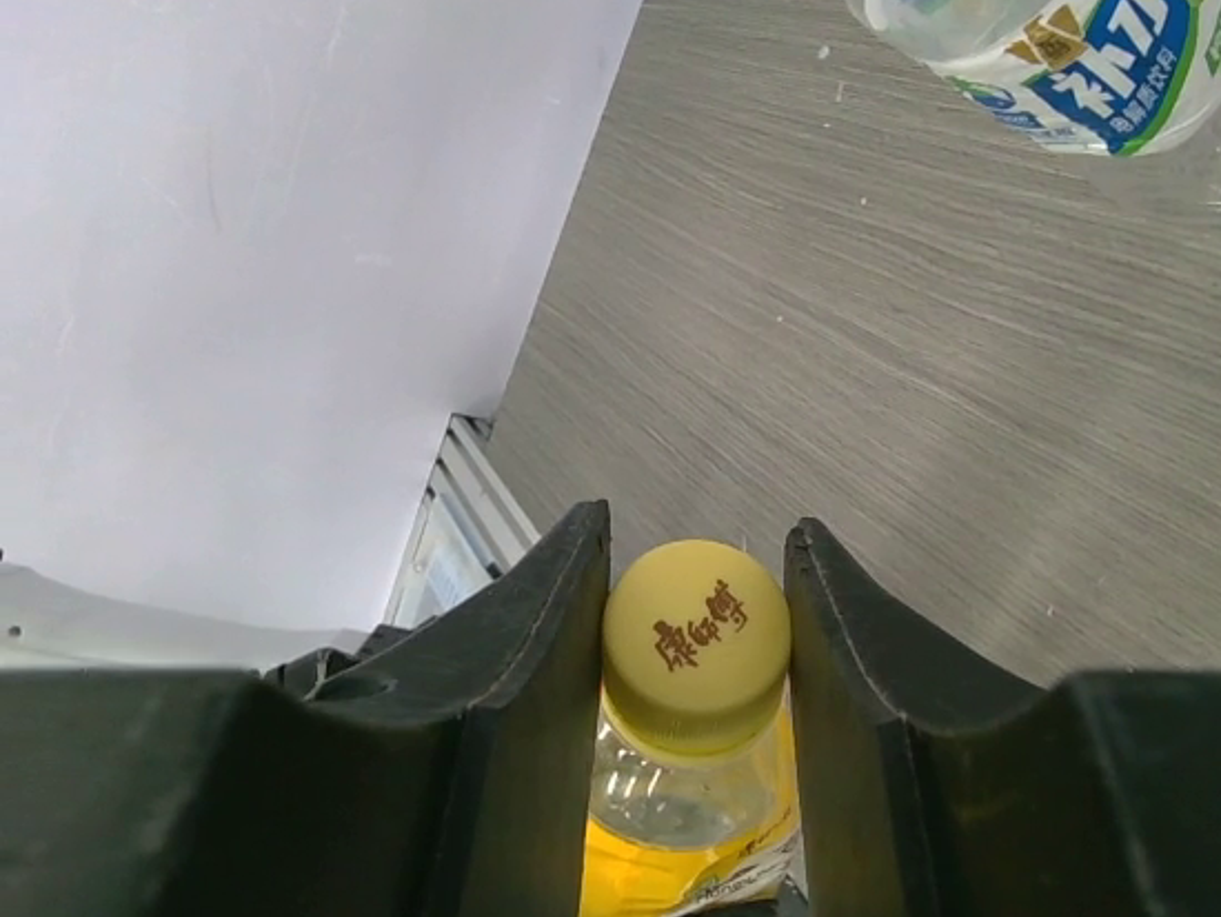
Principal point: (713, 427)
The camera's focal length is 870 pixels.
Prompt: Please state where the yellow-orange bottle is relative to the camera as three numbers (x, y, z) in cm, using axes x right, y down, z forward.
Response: -0.4, 6.8, 15.3

